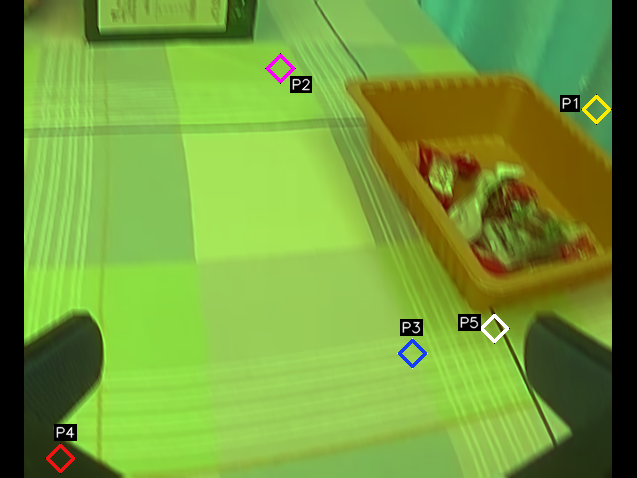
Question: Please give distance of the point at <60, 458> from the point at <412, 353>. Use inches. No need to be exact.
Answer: I get 16 inches.

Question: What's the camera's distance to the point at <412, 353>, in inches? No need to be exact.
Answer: 18 inches.

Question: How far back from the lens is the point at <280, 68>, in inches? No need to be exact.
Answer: 28 inches, roughly.

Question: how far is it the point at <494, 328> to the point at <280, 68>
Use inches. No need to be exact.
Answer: Close to 16 inches.

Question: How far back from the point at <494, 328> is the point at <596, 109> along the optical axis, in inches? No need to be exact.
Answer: Roughly 29 inches.

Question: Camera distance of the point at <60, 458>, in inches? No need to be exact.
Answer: Estimated at 3 inches.

